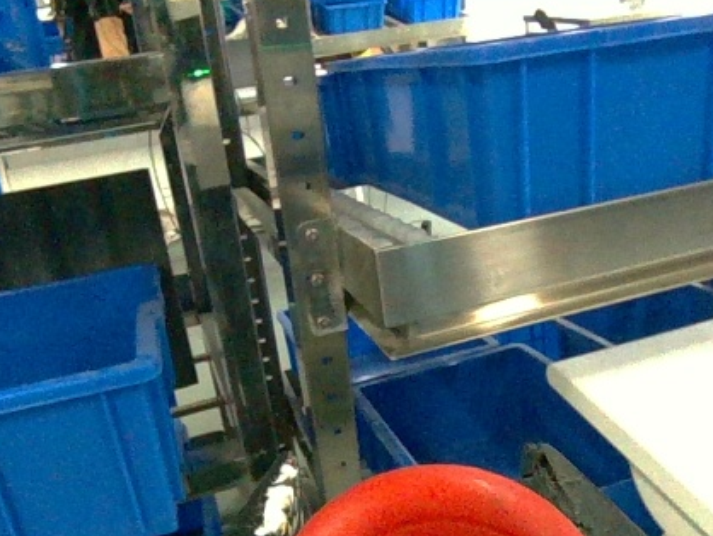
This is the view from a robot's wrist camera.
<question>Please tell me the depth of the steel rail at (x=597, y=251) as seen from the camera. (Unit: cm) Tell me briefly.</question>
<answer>The steel rail at (x=597, y=251) sits about 62.7 cm away.</answer>
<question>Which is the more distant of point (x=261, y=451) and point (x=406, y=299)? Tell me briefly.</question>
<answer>Point (x=261, y=451) sits farther back.</answer>
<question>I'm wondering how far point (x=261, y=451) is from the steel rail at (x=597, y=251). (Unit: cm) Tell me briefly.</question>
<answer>About 38.9 cm apart.</answer>
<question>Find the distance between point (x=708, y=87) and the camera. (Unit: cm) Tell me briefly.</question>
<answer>The camera is 62.9 cm from point (x=708, y=87).</answer>
